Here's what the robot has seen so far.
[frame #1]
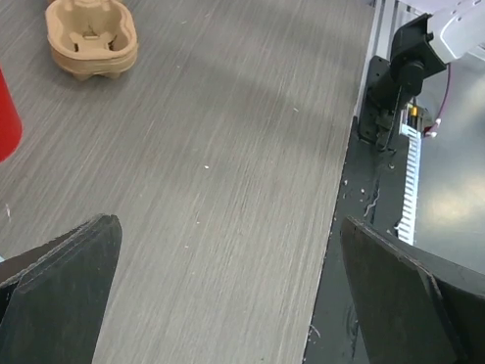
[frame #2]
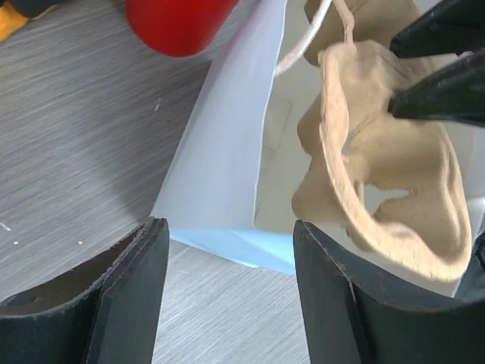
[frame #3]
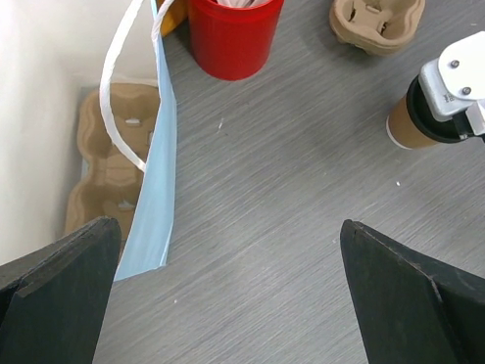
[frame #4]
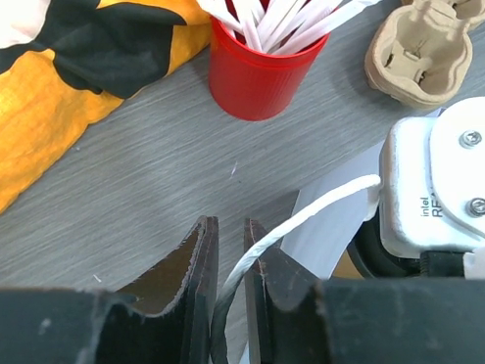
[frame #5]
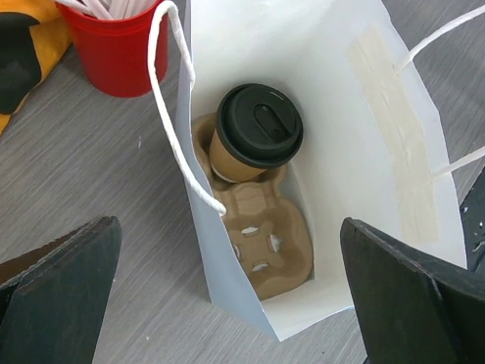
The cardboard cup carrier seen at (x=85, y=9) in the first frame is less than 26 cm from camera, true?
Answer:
nope
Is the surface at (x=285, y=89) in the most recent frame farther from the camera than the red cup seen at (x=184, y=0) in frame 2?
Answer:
yep
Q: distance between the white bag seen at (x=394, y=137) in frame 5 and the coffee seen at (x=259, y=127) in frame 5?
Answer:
approximately 12.7 cm
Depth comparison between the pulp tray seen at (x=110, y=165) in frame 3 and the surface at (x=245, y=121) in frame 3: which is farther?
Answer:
the surface at (x=245, y=121) in frame 3
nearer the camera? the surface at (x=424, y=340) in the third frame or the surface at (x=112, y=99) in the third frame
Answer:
the surface at (x=424, y=340) in the third frame
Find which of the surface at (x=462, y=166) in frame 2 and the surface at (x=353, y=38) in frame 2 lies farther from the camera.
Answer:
the surface at (x=353, y=38) in frame 2
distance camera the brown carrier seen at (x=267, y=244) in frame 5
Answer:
approximately 46.1 cm
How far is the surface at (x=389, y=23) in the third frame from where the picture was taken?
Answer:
approximately 50.0 cm
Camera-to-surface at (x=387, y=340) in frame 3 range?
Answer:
approximately 10.6 cm
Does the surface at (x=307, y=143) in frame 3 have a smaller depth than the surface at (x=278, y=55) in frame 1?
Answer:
yep
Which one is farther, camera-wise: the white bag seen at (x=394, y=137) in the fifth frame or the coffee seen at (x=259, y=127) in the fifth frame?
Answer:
the coffee
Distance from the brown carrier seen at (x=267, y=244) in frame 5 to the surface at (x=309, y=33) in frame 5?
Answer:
approximately 25.0 cm
